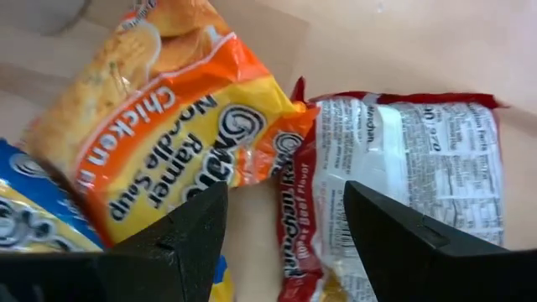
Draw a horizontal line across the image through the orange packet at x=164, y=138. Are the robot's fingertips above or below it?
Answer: below
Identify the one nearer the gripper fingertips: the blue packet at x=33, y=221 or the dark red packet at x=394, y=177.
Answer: the dark red packet
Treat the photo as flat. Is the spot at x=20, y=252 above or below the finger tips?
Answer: below
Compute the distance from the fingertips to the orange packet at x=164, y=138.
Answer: 2.2 in
